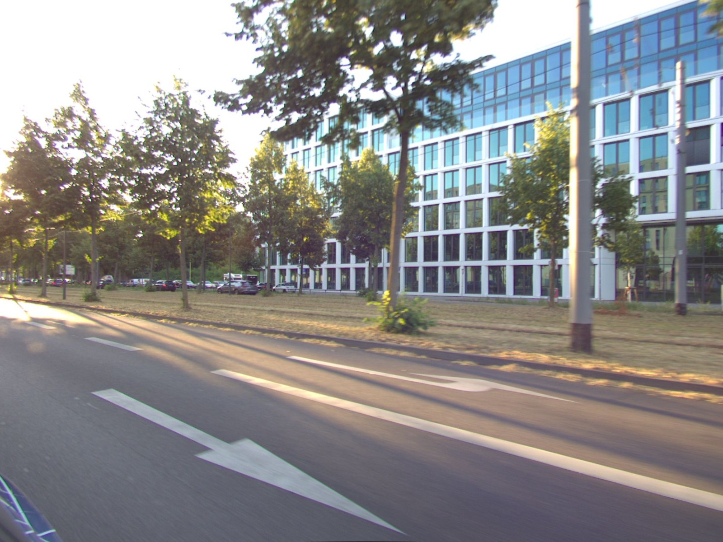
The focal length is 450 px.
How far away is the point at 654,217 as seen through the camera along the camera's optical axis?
3590cm

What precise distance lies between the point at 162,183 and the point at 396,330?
33.7 feet

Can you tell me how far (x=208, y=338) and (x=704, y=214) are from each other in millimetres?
37698

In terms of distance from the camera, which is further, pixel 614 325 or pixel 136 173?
pixel 136 173

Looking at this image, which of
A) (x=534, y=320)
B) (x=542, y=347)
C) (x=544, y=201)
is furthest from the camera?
(x=544, y=201)

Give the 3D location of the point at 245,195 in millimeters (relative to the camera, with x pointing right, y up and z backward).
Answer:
(-8276, 5247, -32216)

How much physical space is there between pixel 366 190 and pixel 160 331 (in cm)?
1532

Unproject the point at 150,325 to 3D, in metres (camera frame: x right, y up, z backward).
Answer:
(-6.50, -1.65, -14.02)

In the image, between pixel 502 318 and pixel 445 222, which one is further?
pixel 445 222

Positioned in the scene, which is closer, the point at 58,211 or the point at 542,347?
the point at 542,347

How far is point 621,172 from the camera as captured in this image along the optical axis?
17.1 m

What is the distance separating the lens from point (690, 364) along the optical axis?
636 cm

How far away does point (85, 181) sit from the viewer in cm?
2166

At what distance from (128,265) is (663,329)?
74.9 meters

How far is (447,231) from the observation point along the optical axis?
49.2 metres

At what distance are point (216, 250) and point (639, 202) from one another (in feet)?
172

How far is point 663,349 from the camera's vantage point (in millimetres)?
8492

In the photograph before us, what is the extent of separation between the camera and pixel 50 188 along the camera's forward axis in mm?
24624

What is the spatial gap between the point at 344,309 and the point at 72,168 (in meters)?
15.9

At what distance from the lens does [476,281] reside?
46988 mm

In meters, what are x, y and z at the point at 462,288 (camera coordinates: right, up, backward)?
(9.80, -1.65, -43.36)

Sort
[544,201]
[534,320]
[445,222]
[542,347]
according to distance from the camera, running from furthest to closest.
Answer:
[445,222]
[544,201]
[534,320]
[542,347]

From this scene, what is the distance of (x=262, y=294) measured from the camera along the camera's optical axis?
104 feet
